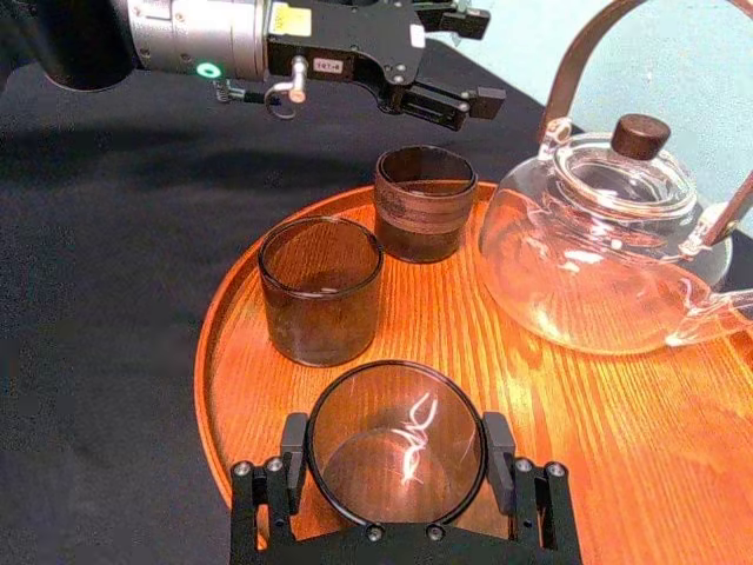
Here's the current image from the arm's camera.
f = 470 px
How much is the distance from the round wooden tray near (612, 412) to the ribbed dark cup near (424, 204)? In mm, please. Roughly is fine. Return JSON.
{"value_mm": 164}
closest to cam between the round wooden tray near (612, 412) and the ribbed dark cup near (424, 204)? Return JSON.
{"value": "round wooden tray"}
With the gripper opened to 46mm, will the ribbed dark cup near (424, 204) fit between the fingers? Return JSON.
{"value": false}
